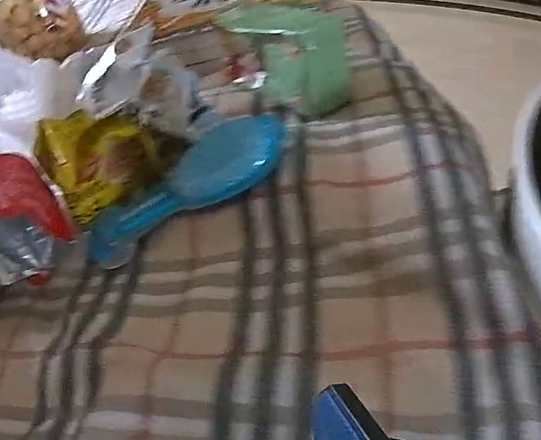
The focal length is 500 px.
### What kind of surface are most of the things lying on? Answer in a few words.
A tan plaid cloth

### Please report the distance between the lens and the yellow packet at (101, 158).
Around 0.212 m

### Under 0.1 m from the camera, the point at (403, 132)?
No

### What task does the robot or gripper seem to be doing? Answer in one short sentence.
It may be picking up or sorting items from a cluttered pile, but it isn't holding anything in view.

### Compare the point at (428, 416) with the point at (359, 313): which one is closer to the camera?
The point at (428, 416)

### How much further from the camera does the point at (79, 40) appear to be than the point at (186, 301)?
Around 0.275 m

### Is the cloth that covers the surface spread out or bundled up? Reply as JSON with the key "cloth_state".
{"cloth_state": "spread out"}

